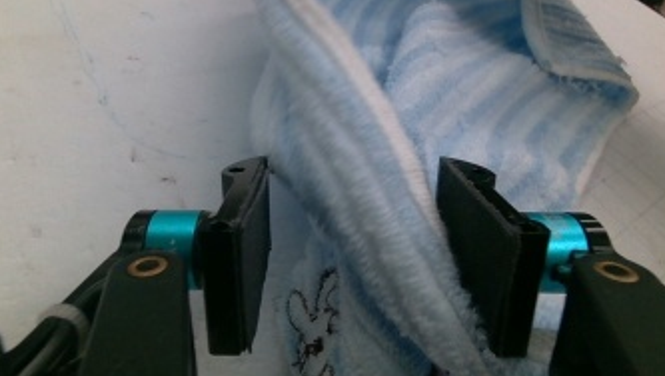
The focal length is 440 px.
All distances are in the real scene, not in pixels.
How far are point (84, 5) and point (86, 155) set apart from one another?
3.59 inches

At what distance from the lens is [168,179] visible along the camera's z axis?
147 mm

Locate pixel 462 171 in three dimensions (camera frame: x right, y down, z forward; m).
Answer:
(0.029, -0.004, 0.098)

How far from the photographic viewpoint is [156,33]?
19.3 cm

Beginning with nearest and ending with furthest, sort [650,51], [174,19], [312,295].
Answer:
[312,295]
[174,19]
[650,51]

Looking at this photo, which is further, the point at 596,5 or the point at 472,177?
the point at 596,5

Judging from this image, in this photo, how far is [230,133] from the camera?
0.557 feet

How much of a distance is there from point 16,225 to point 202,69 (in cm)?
9.9

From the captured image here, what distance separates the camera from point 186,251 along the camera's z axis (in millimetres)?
76

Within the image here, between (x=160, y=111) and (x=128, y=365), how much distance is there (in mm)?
133

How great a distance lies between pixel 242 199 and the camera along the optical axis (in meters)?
0.082

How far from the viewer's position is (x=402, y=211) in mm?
95

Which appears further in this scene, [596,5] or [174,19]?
[596,5]

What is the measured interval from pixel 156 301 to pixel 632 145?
30.7 centimetres

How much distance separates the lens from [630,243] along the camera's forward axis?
0.701 feet

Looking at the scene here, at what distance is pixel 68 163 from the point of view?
138 millimetres

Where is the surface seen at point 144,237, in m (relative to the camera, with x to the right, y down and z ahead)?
(-0.033, 0.009, 0.076)
